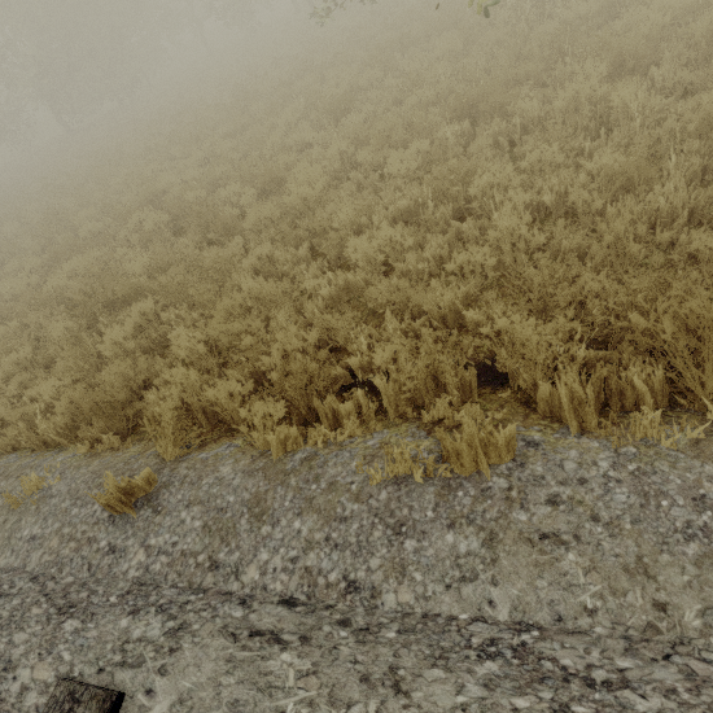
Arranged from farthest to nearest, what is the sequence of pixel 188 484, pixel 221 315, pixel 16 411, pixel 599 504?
pixel 16 411, pixel 221 315, pixel 188 484, pixel 599 504

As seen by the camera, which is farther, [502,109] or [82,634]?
[502,109]

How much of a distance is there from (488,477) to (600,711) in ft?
3.63

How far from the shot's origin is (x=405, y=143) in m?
7.34

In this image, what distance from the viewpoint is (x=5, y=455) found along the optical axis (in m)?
4.93

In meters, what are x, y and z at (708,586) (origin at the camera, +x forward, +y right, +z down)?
(1.89, 1.54, 1.01)

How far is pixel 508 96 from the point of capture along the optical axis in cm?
636

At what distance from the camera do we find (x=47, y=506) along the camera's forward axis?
12.2 feet

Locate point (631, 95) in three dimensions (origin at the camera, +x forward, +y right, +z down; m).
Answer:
(4.84, 3.14, -2.99)

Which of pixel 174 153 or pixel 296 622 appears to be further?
pixel 174 153

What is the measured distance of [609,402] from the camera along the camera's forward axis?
2.90 meters

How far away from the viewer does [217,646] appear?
2.27 meters

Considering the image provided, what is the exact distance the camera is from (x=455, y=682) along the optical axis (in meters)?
1.84

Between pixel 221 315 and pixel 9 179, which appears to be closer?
pixel 221 315

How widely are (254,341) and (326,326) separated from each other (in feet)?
2.51

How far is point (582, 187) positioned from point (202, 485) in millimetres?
4869

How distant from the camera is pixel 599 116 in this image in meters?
5.65

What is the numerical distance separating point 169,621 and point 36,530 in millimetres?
1955

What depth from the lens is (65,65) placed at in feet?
80.6

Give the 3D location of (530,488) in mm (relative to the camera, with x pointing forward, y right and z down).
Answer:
(2416, 991, 752)

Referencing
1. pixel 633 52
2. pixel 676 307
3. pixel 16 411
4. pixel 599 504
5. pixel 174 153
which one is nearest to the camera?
pixel 599 504
